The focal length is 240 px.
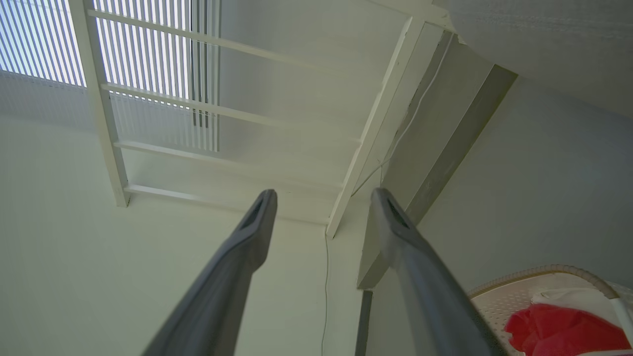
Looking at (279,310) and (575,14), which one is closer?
(575,14)

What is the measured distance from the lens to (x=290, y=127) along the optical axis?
0.78m

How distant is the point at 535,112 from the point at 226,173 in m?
0.99

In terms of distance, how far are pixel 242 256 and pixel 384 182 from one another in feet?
3.21

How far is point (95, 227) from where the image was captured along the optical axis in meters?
0.88

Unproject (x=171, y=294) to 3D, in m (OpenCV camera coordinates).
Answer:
(-0.542, 0.437, 0.879)

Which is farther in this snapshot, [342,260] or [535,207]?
[342,260]

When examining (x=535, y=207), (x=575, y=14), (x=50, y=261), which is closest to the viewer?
(x=575, y=14)

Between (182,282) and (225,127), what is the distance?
2.054 ft

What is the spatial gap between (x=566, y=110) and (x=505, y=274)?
1.132 ft

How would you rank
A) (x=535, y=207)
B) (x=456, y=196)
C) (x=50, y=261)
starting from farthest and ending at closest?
(x=50, y=261) → (x=456, y=196) → (x=535, y=207)

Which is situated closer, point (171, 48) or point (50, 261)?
point (171, 48)

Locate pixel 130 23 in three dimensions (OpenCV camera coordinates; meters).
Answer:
(-0.498, -0.410, 0.617)

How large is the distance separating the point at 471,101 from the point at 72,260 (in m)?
1.39

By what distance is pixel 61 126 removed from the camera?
3.109ft

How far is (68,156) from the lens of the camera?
0.93m

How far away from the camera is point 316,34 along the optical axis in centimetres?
81.4

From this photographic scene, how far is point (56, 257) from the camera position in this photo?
829mm

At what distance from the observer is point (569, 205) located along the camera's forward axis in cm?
40.6

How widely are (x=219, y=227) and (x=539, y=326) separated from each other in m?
0.96

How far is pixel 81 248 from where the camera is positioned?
0.85 meters

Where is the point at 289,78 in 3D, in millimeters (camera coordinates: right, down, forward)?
(-103, -371, 901)

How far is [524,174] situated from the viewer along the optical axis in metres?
0.50
